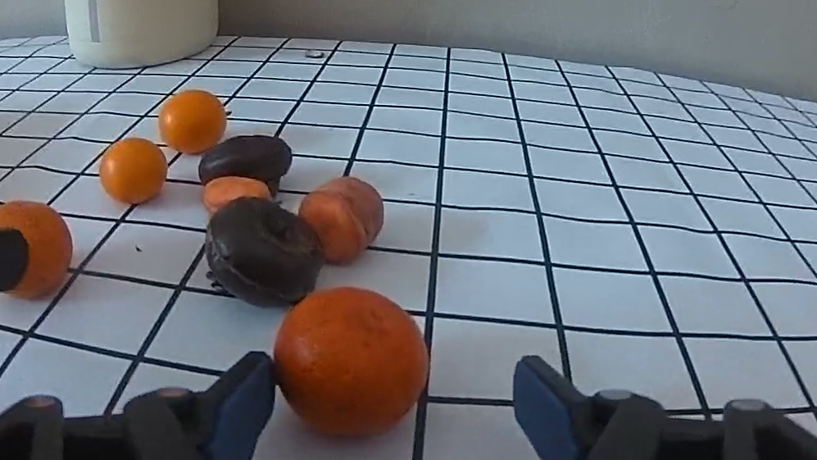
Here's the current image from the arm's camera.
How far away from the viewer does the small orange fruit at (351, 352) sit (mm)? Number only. 148
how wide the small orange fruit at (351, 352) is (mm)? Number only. 41
